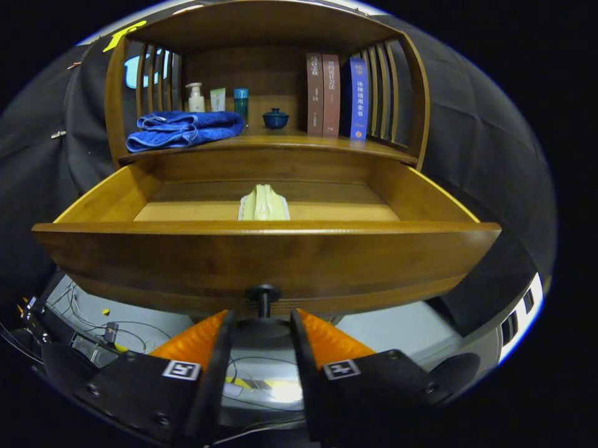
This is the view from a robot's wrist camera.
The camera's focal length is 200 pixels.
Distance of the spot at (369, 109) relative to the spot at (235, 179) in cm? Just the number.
39.6
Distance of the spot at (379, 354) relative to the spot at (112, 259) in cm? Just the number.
19.4
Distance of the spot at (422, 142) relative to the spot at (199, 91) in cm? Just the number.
53.5
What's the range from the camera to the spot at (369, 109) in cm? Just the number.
42.3
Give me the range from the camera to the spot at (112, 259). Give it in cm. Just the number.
10.9
